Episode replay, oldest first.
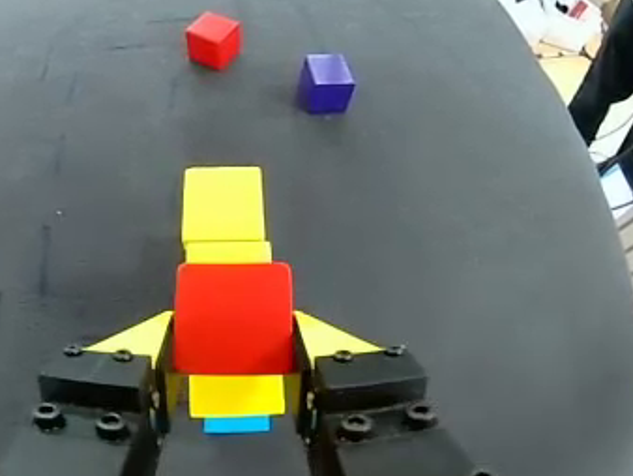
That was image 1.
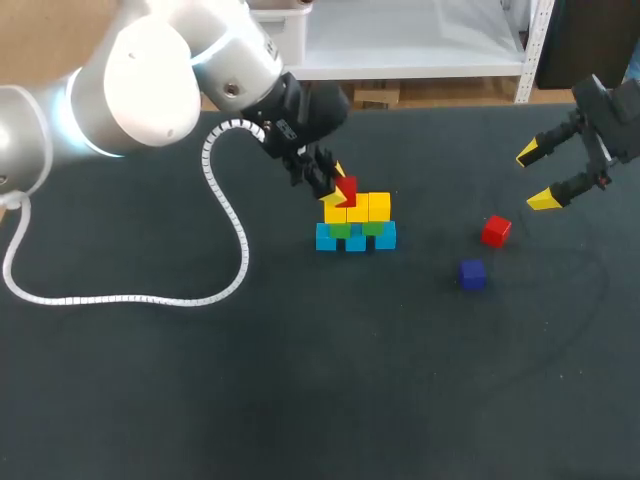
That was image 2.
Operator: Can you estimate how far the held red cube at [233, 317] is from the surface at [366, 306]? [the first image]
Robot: Looks like 139 mm.
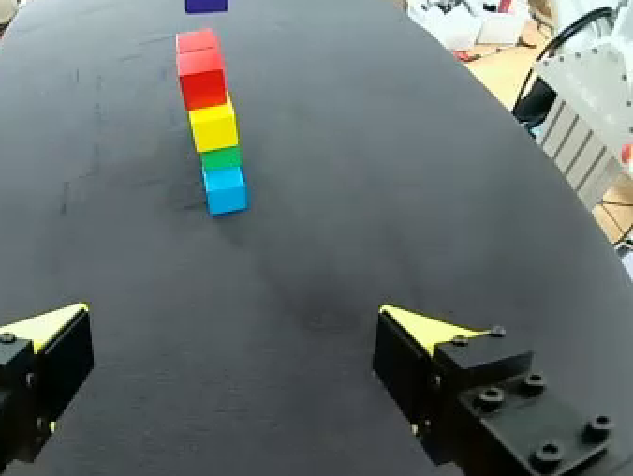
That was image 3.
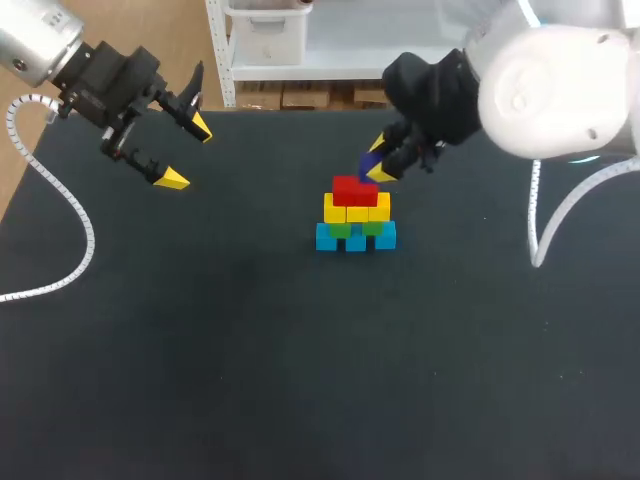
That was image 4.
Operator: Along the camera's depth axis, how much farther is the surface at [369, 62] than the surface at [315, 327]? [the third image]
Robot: Around 183 mm deeper.
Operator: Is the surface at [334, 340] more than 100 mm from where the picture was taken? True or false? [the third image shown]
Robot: True
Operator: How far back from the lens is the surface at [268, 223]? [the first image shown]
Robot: 242 mm, roughly.
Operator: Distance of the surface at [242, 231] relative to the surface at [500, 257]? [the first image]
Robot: I get 204 mm.
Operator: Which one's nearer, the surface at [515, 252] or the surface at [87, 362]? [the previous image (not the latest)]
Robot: The surface at [87, 362] is nearer.
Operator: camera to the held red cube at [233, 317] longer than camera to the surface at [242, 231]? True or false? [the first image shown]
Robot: False
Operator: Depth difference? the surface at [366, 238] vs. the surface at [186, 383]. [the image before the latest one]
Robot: Estimated 75 mm.
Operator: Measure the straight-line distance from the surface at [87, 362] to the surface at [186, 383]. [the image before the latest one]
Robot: That's roughly 162 mm.
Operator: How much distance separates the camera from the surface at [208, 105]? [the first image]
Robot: Its depth is about 266 mm.
